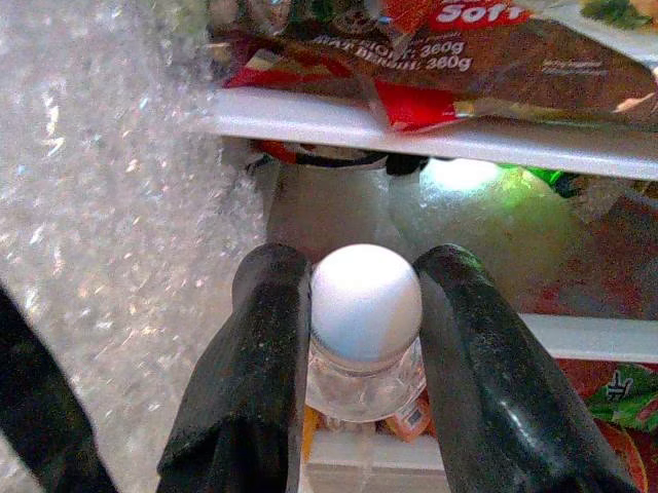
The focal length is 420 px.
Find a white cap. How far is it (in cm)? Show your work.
Location: (366, 307)
Edges: (366, 244), (366, 369)
Span in pixels = 369 − 244 = 125 px
Real span ≈ 2.7 cm
Depth = focal length × real span / span in pixels = 420 × 2.7 / 125 = 9.1 cm
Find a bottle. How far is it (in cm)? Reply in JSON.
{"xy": [368, 287], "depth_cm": 9.1}
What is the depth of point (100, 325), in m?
0.100
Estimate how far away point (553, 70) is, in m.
0.184
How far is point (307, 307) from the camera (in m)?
0.083
